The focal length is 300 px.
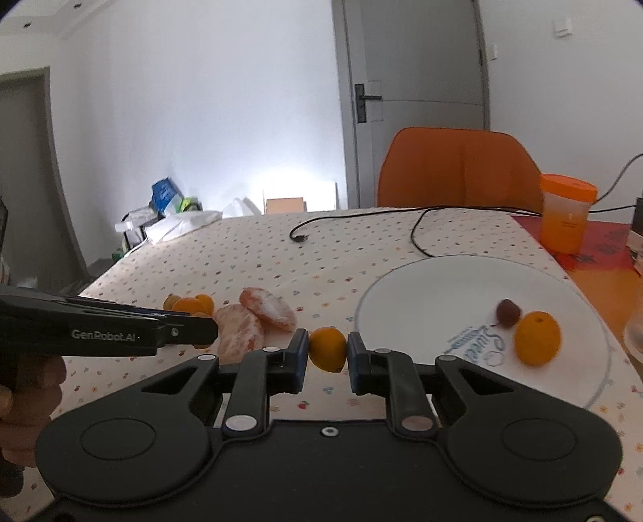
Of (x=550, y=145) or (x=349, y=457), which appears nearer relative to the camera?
(x=349, y=457)

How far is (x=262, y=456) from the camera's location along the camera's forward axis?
0.05 m

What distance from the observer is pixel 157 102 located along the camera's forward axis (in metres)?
1.57

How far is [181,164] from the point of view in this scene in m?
1.77

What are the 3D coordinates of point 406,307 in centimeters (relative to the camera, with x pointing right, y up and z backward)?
(6.6, -3.6, -25.1)

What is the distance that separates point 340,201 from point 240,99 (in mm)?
889

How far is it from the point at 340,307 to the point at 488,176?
0.64 m

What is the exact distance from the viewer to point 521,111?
3.445 ft

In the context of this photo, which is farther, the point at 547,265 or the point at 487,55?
the point at 487,55

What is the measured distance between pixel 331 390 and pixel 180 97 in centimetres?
205.3

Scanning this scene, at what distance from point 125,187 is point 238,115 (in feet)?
3.62

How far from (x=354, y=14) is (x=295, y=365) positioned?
185.7cm

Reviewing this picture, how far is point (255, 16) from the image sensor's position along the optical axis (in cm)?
129.2

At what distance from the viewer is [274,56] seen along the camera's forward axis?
1.42 meters

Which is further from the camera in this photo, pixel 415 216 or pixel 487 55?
pixel 487 55

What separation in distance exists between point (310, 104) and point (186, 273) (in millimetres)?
1490

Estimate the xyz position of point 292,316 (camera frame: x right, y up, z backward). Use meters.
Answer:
(-0.032, -0.043, -0.251)

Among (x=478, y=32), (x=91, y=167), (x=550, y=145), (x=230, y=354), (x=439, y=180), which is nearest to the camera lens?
(x=230, y=354)

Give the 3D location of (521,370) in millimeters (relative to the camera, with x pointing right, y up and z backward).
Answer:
(144, -79, -183)

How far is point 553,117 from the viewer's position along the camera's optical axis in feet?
2.67

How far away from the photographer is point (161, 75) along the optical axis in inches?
58.26

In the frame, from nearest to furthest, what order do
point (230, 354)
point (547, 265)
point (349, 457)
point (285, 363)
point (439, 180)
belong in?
point (349, 457)
point (285, 363)
point (230, 354)
point (547, 265)
point (439, 180)

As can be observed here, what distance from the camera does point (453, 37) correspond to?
1.24 m
